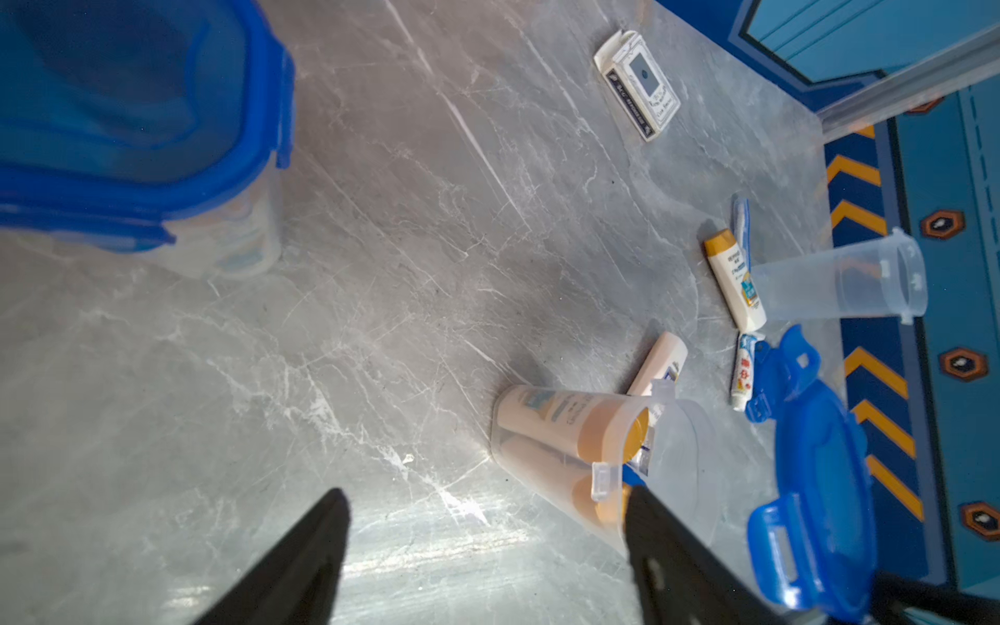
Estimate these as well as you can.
**Tell me how far the end effector's fingertips are from the lidded cup at (552, 443).**
Roughly 122 mm

